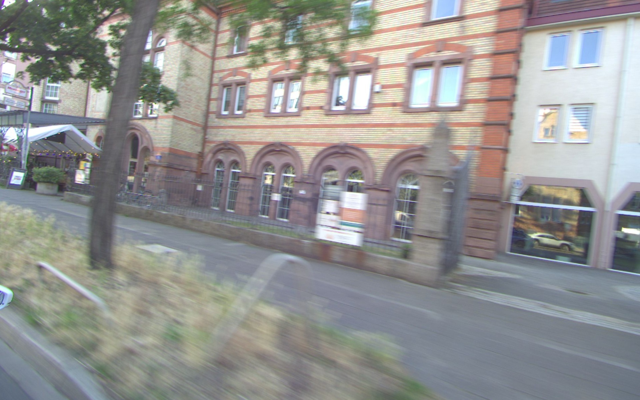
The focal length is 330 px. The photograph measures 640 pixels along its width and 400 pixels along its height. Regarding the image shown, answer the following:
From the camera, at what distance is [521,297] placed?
5.83 metres

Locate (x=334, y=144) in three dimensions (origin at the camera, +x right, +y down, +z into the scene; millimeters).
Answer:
(535, -2628, 13971)

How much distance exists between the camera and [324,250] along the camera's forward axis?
7.03m

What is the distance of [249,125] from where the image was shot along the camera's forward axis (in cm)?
1653

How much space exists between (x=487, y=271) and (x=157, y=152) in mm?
15852

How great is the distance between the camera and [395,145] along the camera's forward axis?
12584 mm

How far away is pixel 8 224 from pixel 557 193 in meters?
51.6

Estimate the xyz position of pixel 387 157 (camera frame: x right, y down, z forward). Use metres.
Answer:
(2.58, -1.91, 12.76)

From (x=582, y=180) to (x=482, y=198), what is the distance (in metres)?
6.21

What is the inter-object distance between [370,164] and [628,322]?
914 cm

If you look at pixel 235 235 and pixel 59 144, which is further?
pixel 59 144

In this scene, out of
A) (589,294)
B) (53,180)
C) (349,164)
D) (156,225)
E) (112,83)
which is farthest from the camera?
(53,180)

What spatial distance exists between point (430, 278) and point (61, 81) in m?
13.3

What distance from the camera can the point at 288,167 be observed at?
52.1ft

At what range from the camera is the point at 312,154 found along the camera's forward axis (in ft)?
47.6

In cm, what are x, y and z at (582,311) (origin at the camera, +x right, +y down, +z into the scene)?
(421, 160, 532)

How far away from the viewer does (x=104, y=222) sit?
13.7ft

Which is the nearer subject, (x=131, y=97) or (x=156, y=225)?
(x=131, y=97)

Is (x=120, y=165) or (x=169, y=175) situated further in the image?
(x=169, y=175)

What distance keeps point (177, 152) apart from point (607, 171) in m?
19.2

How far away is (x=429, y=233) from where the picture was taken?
19.2 feet

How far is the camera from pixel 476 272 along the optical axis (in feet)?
26.7

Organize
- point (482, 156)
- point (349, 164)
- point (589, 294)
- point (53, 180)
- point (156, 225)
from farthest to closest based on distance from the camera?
point (53, 180)
point (349, 164)
point (482, 156)
point (156, 225)
point (589, 294)
